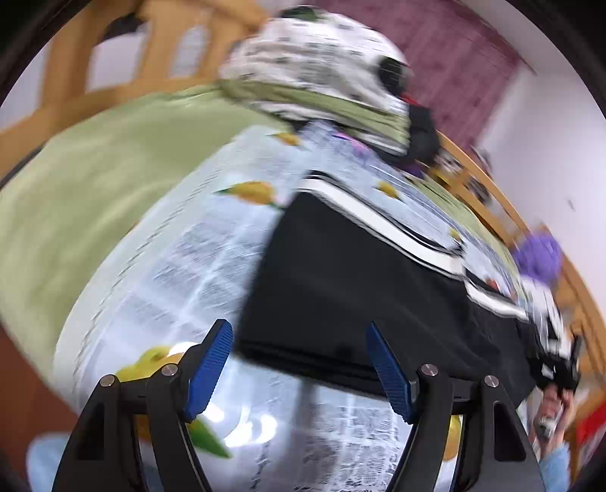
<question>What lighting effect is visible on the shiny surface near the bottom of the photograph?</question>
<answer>Bright, glaring reflections</answer>
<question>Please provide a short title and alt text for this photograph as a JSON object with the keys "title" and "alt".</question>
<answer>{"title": "Folding Laundry", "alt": "A gripper with blue pads faces a folded black garment with white stripes on a fruit-patterned printed cover, with a pile of fabric behind it."}</answer>
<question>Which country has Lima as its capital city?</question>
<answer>Lima is the capital city of Peru.</answer>
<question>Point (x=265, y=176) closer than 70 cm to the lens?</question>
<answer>yes</answer>
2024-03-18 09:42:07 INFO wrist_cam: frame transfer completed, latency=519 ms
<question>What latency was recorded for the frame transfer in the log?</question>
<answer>519 ms</answer>
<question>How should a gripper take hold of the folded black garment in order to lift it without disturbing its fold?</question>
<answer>Grip all layers together, gently</answer>
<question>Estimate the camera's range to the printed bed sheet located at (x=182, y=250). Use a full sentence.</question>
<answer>The printed bed sheet located at (x=182, y=250) appears at a camera distance of 16.6 cm.</answer>
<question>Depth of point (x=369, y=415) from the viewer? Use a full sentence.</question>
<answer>From the lens, point (x=369, y=415) is about 13.9 cm away.</answer>
